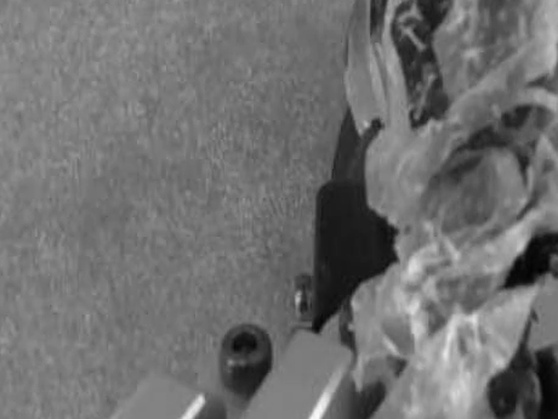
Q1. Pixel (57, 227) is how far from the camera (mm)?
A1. 322

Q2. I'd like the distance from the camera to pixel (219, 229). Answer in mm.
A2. 329

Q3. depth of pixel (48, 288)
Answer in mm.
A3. 319

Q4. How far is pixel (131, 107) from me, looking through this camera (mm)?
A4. 331

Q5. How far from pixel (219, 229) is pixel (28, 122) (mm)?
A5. 110

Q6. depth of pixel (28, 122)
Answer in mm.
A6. 326

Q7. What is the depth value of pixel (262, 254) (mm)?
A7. 330

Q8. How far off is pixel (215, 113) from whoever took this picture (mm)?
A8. 335

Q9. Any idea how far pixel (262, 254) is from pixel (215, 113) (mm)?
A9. 65

